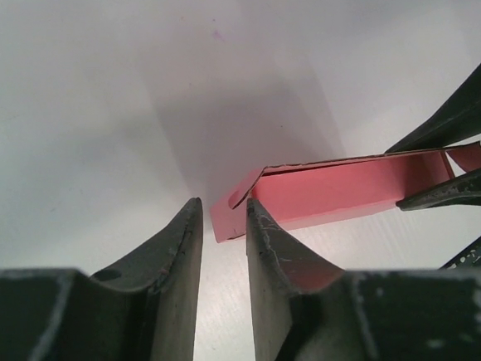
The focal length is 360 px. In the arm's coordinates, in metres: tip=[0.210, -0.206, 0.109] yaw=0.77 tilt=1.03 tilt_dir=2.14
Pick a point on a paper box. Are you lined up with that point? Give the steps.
Paper box: pixel (327, 191)
Spot straight below the gripper: (178, 205)
Error right in the picture ≈ 0.059 m
Error up in the picture ≈ 0.007 m
Picture right, in the arm's axes = (cos(yaw), sin(yaw)) = (cos(0.77), sin(0.77)) = (0.718, 0.696)
Picture up, in the arm's axes = (-sin(yaw), cos(yaw)) = (-0.696, 0.718)
Move = error right × picture right + error up × picture up = 0.059 × (0.718, 0.696) + 0.007 × (-0.696, 0.718) = (0.037, 0.046) m
Goal = tip + move = (0.210, -0.206) + (0.037, 0.046) = (0.247, -0.160) m
Distance to move = √(0.037² + 0.046²) = 0.059 m
Lined up (within 0.02 m)? 0.059 ≥ 0.02, so no
